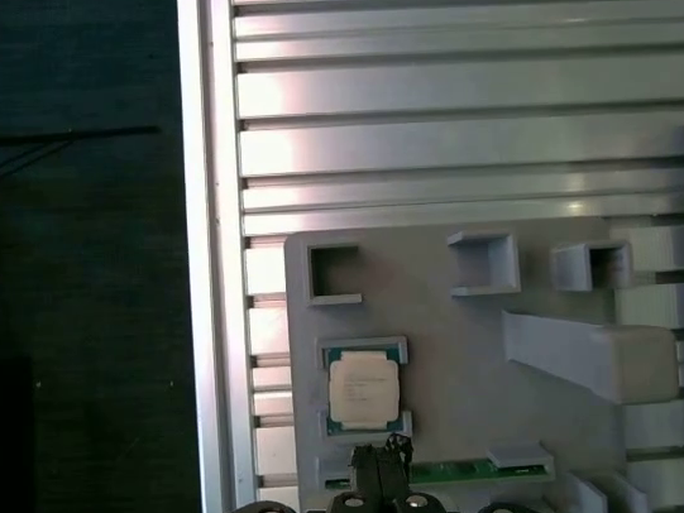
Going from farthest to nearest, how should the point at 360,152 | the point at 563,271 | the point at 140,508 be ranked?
the point at 140,508 > the point at 360,152 > the point at 563,271

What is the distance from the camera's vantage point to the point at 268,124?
345mm

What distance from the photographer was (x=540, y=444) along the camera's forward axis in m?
0.33

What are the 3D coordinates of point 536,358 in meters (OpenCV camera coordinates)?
(0.110, 0.058, 0.281)

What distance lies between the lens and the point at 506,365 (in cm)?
32.7

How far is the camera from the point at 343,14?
13.67 inches

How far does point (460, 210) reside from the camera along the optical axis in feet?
1.12

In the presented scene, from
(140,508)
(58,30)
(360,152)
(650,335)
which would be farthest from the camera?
(58,30)

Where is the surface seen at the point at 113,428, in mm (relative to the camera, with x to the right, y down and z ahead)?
(-529, 399, 1143)

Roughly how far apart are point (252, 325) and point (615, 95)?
294mm

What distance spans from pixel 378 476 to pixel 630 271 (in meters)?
0.23

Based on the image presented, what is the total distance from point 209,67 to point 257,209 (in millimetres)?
104

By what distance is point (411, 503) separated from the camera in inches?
4.38

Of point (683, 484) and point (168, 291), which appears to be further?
point (168, 291)

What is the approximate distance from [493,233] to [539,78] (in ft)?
0.42

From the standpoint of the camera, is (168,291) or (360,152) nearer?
(360,152)

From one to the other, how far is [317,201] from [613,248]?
18.7 cm

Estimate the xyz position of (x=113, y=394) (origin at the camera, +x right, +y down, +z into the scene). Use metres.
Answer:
(-0.530, 0.321, 1.149)

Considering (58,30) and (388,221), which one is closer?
(388,221)

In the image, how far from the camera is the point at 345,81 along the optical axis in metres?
0.34

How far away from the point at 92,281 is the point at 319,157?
1012 millimetres

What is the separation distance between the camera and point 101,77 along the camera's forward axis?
1.21 metres

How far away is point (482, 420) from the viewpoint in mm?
325
